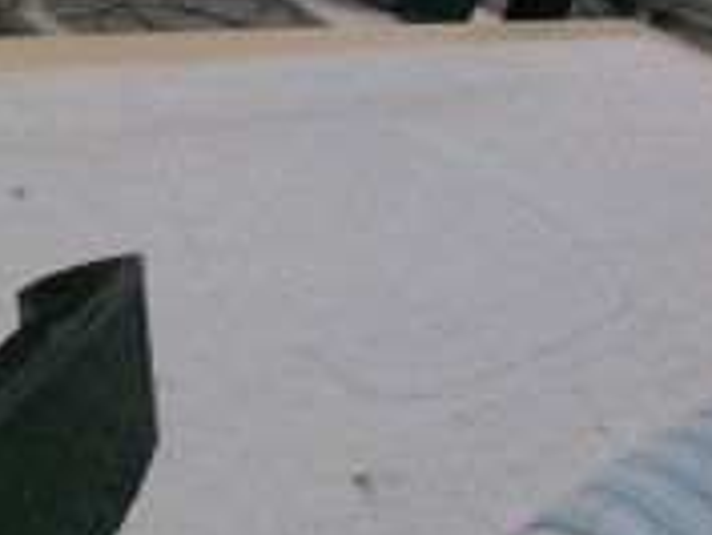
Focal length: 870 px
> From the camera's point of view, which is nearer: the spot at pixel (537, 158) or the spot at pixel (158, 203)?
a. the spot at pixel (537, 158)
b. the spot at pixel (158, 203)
b
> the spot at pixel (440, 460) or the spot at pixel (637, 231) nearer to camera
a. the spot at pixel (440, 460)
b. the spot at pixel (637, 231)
a
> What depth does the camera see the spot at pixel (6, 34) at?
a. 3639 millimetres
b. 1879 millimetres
b
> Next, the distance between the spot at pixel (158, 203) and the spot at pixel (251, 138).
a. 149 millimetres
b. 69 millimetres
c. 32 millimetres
b
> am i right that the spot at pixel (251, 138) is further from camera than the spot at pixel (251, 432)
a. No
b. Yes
b
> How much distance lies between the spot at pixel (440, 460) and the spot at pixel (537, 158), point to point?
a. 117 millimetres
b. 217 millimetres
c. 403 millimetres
b
